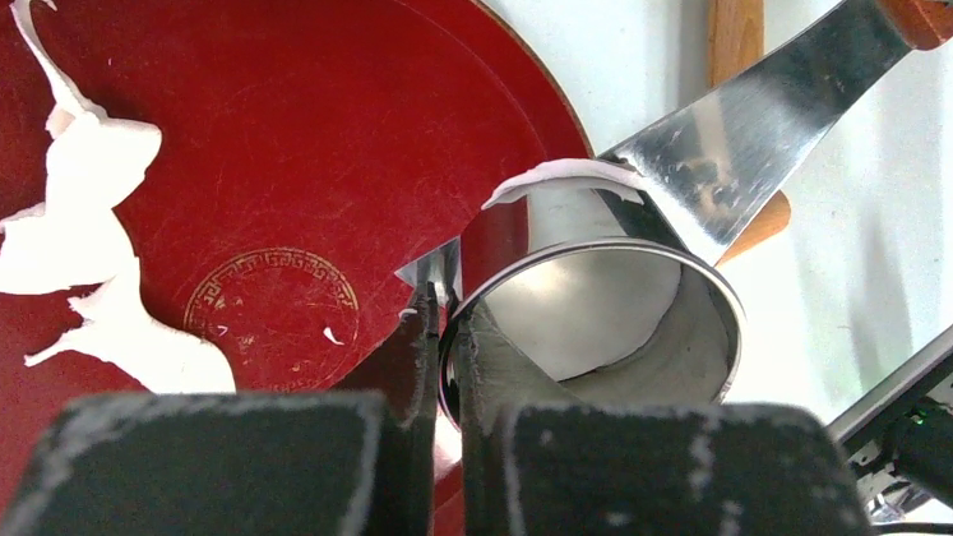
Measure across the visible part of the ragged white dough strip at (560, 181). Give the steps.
Physical span ≈ 3.5 cm
Endpoints: (501, 184), (644, 179)
Span in pixels = √((644 − 501)² + (184 − 179)²) = 143 px
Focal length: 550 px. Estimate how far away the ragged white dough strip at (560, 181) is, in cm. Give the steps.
Distance from the camera = focal length × physical span ÷ span in pixels = 550 × 3.5 ÷ 143 = 13.5 cm
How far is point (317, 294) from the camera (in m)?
0.233
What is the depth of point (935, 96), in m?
0.345
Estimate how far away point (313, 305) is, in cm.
23.4
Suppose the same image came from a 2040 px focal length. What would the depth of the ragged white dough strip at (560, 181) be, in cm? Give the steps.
Distance from the camera = focal length × physical span ÷ span in pixels = 2040 × 3.5 ÷ 143 = 49.9 cm
